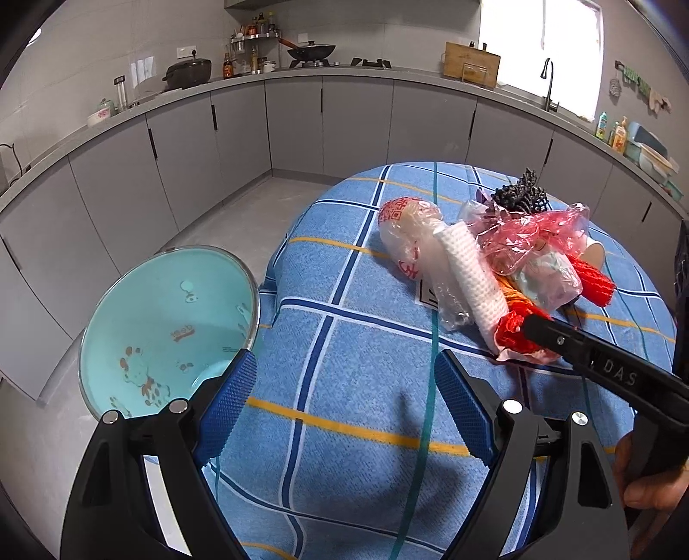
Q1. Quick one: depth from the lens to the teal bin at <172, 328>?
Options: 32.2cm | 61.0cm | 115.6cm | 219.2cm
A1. 32.2cm

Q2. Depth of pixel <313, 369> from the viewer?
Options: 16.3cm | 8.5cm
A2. 16.3cm

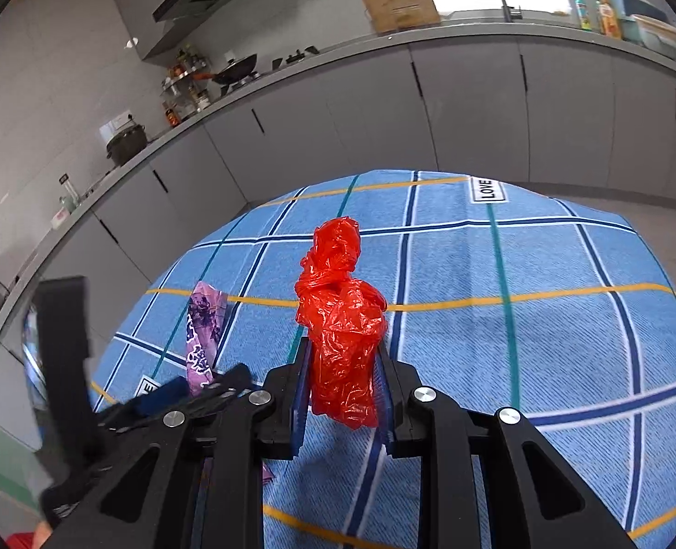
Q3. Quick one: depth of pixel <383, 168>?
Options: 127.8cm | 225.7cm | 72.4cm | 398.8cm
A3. 127.8cm

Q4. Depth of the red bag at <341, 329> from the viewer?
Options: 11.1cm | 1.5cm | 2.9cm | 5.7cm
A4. 11.1cm

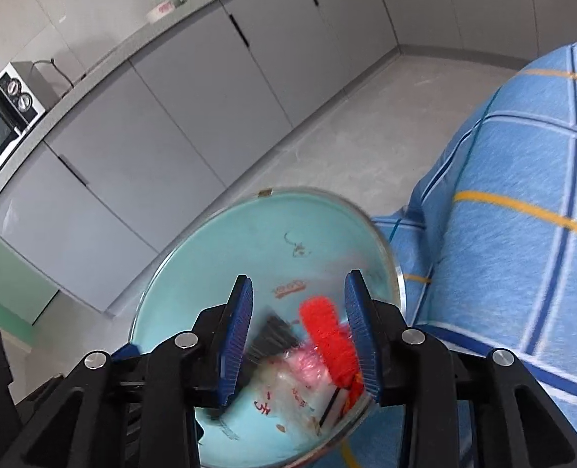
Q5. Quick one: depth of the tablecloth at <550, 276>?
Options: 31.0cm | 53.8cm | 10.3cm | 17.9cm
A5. 10.3cm

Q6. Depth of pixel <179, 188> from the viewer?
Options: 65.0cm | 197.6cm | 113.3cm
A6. 113.3cm

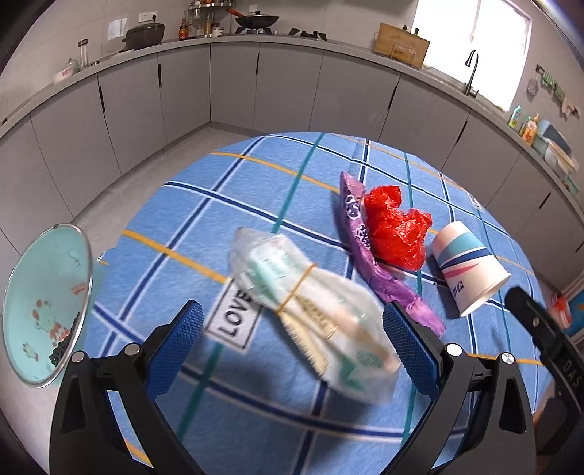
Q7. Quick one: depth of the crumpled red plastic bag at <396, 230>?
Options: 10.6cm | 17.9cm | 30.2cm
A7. 17.9cm

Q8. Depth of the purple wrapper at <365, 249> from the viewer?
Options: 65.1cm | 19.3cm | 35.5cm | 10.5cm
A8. 19.3cm

